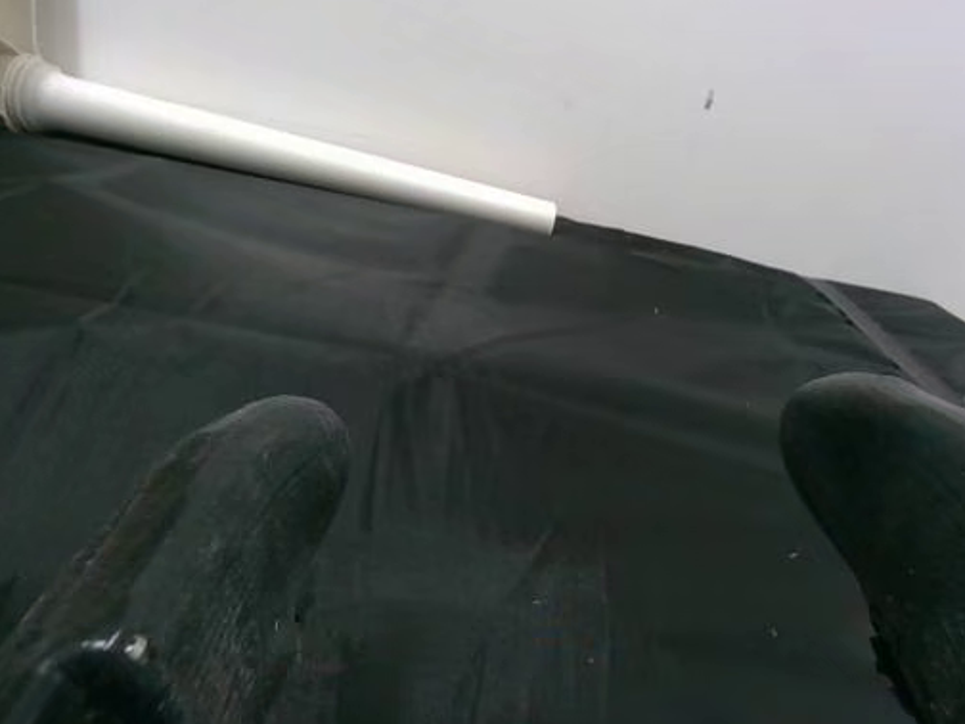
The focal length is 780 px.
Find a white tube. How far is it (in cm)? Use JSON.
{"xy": [44, 98], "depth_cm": 51.0}
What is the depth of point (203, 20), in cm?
56.1
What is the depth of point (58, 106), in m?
0.508
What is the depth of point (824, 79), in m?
0.574
